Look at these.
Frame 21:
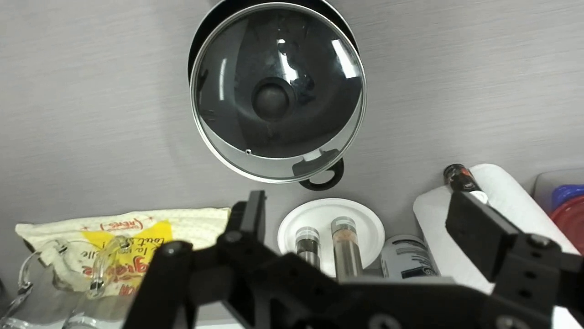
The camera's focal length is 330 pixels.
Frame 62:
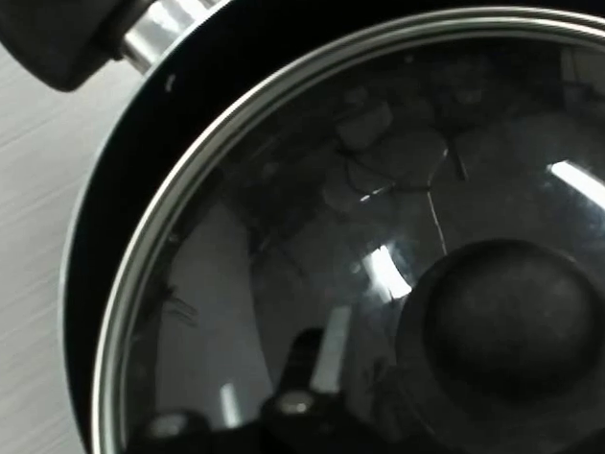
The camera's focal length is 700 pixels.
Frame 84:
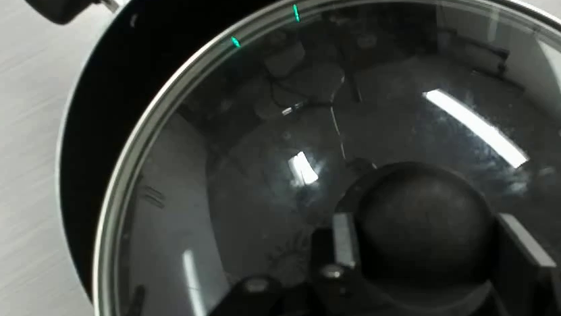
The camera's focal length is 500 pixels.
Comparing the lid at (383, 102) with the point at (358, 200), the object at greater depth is the lid at (383, 102).
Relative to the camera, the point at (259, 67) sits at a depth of 8.8 inches.
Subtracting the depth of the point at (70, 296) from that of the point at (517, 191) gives -4.8 inches.
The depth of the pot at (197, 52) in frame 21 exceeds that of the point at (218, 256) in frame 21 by 13.3 inches.
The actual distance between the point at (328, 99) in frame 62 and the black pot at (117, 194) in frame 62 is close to 2.9 inches.
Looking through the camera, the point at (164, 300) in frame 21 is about 3.4 inches away.
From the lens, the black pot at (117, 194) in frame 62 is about 9.1 inches away.
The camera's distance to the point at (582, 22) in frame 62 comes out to 8.8 inches.
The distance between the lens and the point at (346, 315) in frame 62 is 5.8 inches.
